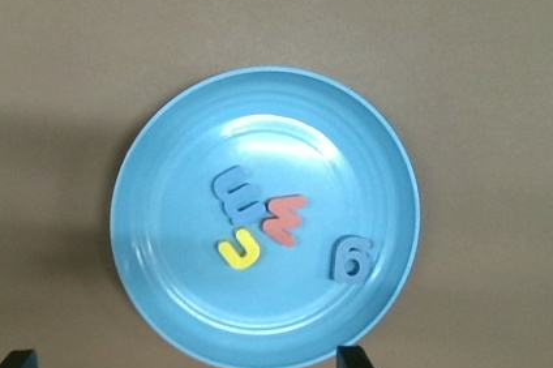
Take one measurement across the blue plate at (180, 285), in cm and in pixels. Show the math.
Actual span ~ 19.5 cm
Edge pixels: (110, 220), (419, 220)
Apparent span = 419 - 110 = 309 px
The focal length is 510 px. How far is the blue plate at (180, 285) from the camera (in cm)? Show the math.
Depth = focal length * actual span / apparent span = 510 * 19.5 / 309 = 32.2 cm
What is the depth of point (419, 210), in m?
0.320
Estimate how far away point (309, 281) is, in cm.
34.2
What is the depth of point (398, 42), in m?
0.334
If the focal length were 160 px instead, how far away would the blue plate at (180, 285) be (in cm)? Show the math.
Depth = focal length * actual span / apparent span = 160 * 19.5 / 309 = 10.1 cm
